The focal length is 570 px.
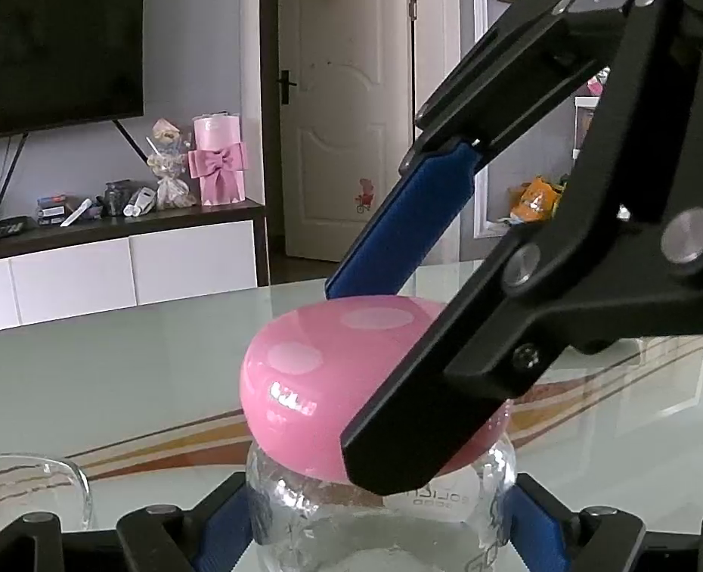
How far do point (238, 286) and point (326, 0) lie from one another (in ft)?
8.669

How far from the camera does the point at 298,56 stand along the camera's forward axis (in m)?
3.798

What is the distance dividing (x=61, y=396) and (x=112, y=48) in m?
2.216

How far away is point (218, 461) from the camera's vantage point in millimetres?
279

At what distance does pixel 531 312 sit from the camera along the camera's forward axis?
0.080m

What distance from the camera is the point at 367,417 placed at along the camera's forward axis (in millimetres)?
96

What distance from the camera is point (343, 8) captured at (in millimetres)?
3630

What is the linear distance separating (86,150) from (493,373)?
2474 millimetres

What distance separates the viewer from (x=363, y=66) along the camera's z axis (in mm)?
3643

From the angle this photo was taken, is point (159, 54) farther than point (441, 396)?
Yes

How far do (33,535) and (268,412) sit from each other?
5.1 centimetres

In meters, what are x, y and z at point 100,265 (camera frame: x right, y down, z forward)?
(-0.852, -0.084, 1.790)

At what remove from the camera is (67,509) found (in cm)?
23.2

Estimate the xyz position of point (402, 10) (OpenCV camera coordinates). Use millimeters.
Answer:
(313, -1855, 3463)

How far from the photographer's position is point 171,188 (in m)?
2.180

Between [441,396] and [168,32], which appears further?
[168,32]

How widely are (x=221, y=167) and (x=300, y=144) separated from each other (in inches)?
66.96

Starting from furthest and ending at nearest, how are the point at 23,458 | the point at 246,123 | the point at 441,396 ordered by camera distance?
the point at 246,123
the point at 23,458
the point at 441,396

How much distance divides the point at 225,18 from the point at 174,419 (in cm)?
251.7

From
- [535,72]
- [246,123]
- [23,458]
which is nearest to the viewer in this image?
[535,72]

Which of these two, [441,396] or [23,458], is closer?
[441,396]

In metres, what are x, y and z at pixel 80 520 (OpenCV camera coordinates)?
(-0.128, 0.105, 0.225)

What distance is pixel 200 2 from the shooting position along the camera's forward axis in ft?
7.682
